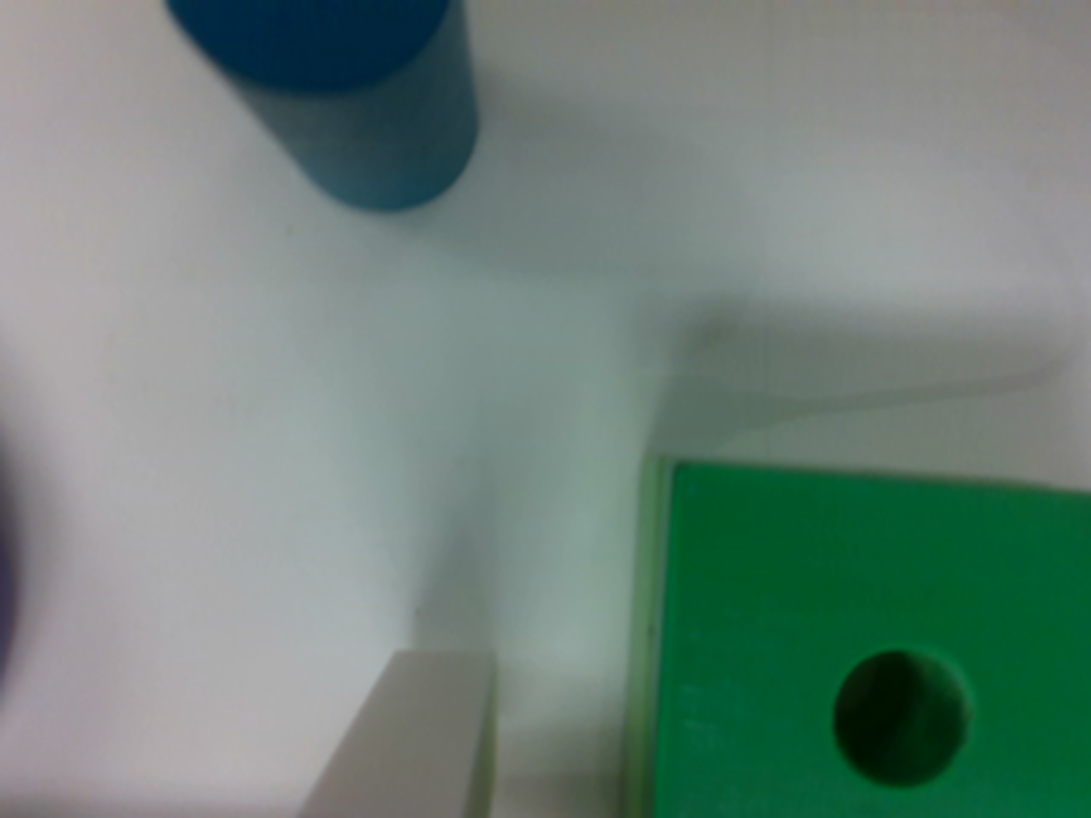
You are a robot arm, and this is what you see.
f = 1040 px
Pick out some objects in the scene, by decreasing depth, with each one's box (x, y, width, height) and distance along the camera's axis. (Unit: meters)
green block with hole: [624, 464, 467, 354], 0.130 m
blue cylinder: [167, 0, 310, 211], 0.106 m

